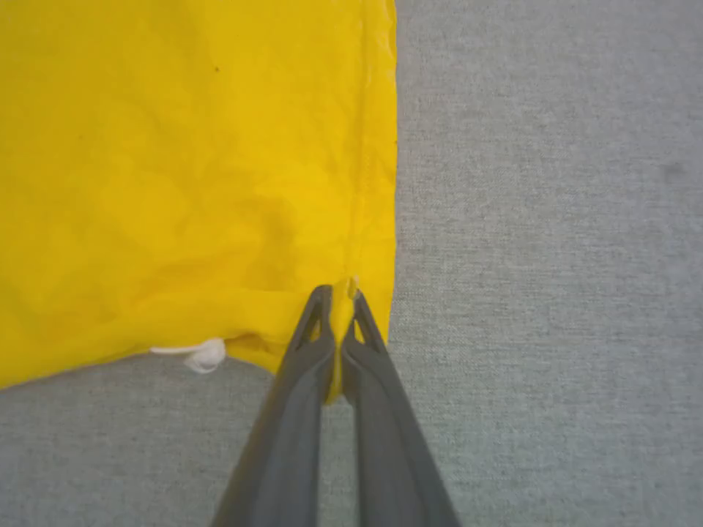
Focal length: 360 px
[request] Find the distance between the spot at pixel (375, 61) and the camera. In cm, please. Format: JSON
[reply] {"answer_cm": 16.2}
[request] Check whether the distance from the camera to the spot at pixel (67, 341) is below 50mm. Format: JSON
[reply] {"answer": false}
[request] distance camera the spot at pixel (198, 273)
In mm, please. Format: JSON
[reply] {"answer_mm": 128}
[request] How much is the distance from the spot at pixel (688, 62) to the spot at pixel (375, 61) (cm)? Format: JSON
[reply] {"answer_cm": 15.8}
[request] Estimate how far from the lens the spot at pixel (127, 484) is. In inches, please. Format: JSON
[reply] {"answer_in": 4.3}
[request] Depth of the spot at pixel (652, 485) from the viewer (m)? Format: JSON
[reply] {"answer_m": 0.114}
